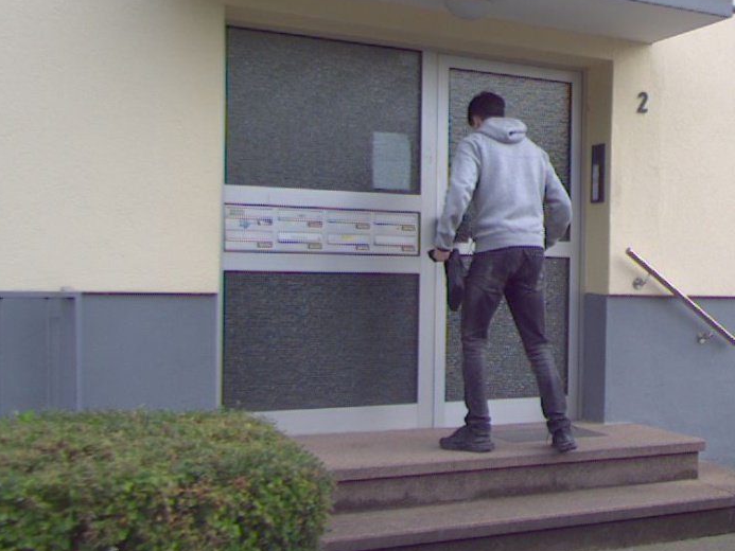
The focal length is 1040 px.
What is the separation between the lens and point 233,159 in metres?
5.53

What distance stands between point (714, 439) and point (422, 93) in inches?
107

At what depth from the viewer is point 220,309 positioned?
546cm

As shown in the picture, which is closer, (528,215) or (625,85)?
(528,215)

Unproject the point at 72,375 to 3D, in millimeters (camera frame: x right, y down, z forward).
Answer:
(-1194, 402, 4680)

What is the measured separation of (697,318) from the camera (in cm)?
619

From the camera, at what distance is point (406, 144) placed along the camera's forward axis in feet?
19.4

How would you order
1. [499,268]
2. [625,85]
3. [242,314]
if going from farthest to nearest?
1. [625,85]
2. [242,314]
3. [499,268]

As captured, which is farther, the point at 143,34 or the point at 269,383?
the point at 269,383

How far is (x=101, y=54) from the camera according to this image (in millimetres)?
5024

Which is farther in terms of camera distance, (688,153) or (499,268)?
(688,153)

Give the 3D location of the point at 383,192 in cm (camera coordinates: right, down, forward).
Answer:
(10, -44, 586)

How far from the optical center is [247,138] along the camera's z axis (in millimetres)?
5527

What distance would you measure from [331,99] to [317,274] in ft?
2.93

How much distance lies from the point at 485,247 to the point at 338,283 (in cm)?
102

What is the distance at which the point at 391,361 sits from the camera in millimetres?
5845

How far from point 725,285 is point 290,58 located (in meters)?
2.93

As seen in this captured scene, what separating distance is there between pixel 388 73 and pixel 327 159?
61 cm

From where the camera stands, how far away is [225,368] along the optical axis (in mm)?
5555

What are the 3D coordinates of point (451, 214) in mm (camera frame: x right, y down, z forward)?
(394, -275, 4896)

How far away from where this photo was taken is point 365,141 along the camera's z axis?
576 centimetres

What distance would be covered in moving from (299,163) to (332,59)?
3.75 ft

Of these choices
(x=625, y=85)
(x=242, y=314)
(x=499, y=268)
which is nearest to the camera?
(x=499, y=268)
